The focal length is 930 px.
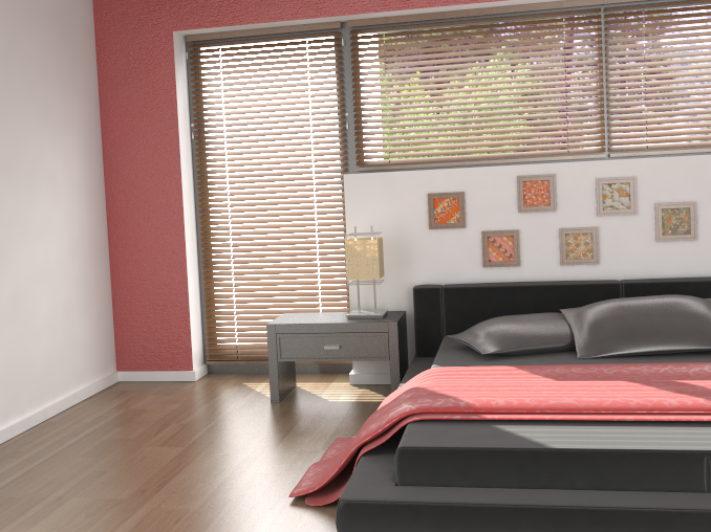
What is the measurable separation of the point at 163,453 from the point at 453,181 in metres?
2.17

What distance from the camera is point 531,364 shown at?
416 cm

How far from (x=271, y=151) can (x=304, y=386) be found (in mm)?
1425

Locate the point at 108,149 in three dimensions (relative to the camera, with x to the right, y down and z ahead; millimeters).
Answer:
(-1502, -711, 5562)

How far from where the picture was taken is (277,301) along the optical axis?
5660 mm

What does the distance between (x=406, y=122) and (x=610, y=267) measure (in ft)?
4.70

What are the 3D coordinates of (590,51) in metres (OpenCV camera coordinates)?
(1.32, -1.21, 5.29)

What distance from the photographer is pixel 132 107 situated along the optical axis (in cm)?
551

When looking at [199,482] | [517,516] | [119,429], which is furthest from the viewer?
[119,429]

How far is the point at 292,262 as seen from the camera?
5612mm

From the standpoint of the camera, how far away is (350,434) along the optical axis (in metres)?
4.30

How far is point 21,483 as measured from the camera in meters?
3.74

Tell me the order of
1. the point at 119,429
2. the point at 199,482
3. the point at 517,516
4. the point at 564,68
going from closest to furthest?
the point at 517,516 < the point at 199,482 < the point at 119,429 < the point at 564,68

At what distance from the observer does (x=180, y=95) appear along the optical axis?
5.53 meters

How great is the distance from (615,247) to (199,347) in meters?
2.52

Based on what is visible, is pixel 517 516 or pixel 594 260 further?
pixel 594 260

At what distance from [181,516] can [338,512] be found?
0.72m

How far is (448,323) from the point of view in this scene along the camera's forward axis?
5037 millimetres

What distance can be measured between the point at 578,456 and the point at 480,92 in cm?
298

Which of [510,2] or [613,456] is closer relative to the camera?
[613,456]

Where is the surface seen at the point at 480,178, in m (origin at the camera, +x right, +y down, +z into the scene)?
(0.68, -0.48, 5.12)

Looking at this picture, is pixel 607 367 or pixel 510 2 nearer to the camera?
pixel 607 367

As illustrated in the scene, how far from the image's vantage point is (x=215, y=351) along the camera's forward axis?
577cm
